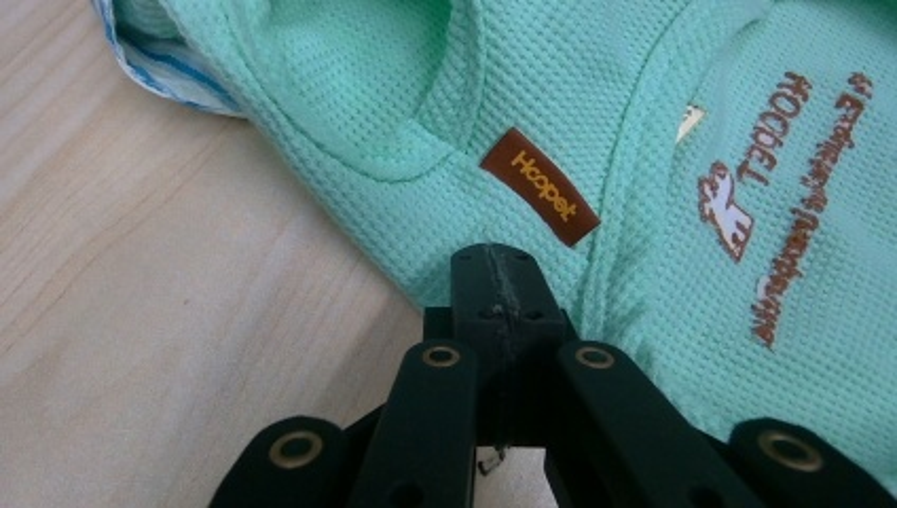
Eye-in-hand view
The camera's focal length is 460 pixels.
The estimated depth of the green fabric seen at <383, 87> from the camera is 10.1cm.
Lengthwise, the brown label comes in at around 2.7cm.
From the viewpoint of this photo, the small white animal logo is 10.6cm away.
